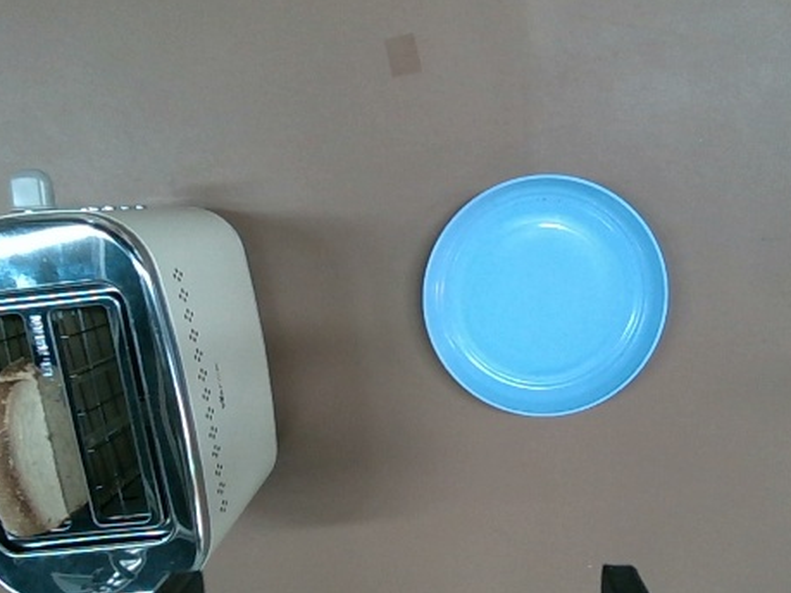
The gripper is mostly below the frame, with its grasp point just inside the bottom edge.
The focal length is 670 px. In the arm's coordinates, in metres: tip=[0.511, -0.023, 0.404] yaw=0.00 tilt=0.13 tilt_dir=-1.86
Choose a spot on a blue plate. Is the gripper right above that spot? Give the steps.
Blue plate: at (545, 273)
Where the gripper would land: (455, 302)
Offset right in the image ≈ 0.075 m
Offset up in the image ≈ 0.023 m
Image right, in the arm's axes = (cos(yaw), sin(yaw)) = (cos(0.00), sin(0.00)) = (1.000, 0.000)
Image up, in the arm's axes = (-sin(yaw), cos(yaw)) = (0.000, 1.000)
Move = offset right × image right + offset up × image up = 0.075 × (1.000, 0.000) + 0.023 × (0.000, 1.000) = (0.075, 0.023) m
Target = tip + move = (0.511, -0.023) + (0.075, 0.023) = (0.586, 0.000) m
Length of the move = √(0.075² + 0.023²) = 0.078 m
Lined up (within 0.02 m)? 0.078 ≥ 0.02, so no
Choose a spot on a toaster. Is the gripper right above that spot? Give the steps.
Toaster: at (128, 302)
Where the gripper would land: (455, 302)
Offset right in the image ≈ -0.186 m
Offset up in the image ≈ 0.033 m
Image right, in the arm's axes = (cos(yaw), sin(yaw)) = (cos(0.00), sin(0.00)) = (1.000, 0.000)
Image up, in the arm's axes = (-sin(yaw), cos(yaw)) = (0.000, 1.000)
Move = offset right × image right + offset up × image up = -0.186 × (1.000, 0.000) + 0.033 × (0.000, 1.000) = (-0.186, 0.033) m
Target = tip + move = (0.511, -0.023) + (-0.186, 0.033) = (0.325, 0.010) m
Length of the move = √((-0.186)² + 0.033²) = 0.189 m
Lined up (within 0.02 m)? 0.189 ≥ 0.02, so no
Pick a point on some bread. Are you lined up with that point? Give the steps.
Bread: at (21, 423)
Where the gripper would land: (455, 302)
Offset right in the image ≈ -0.243 m
Offset up in the image ≈ -0.032 m
Image right, in the arm's axes = (cos(yaw), sin(yaw)) = (cos(0.00), sin(0.00)) = (1.000, 0.000)
Image up, in the arm's axes = (-sin(yaw), cos(yaw)) = (0.000, 1.000)
Move = offset right × image right + offset up × image up = -0.243 × (1.000, 0.000) + (-0.032) × (0.000, 1.000) = (-0.243, -0.032) m
Target = tip + move = (0.511, -0.023) + (-0.243, -0.032) = (0.268, -0.055) m
Length of the move = √((-0.243)² + (-0.032)²) = 0.245 m
Lined up (within 0.02 m)? 0.245 ≥ 0.02, so no
